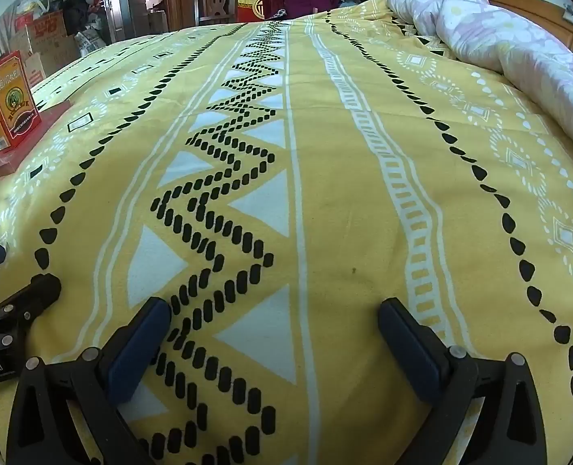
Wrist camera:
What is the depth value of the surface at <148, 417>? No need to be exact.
59 mm.
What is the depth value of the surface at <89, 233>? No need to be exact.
113 mm.
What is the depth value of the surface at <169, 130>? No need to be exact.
189 mm.
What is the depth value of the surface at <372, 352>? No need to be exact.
82 mm.
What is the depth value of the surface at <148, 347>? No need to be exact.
70 mm.
